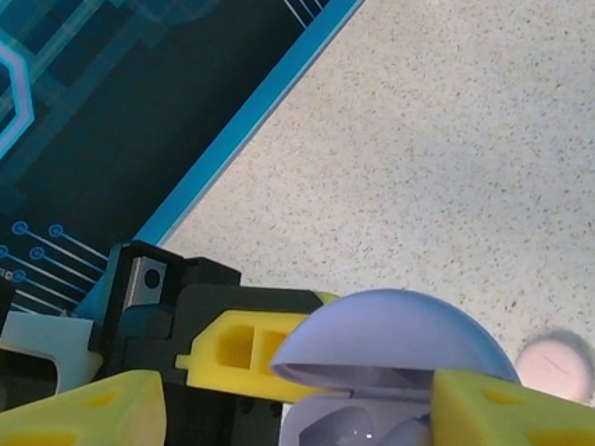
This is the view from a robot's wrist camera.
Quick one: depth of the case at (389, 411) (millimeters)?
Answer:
98
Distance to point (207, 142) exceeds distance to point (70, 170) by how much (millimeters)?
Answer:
101
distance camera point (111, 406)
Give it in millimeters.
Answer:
77
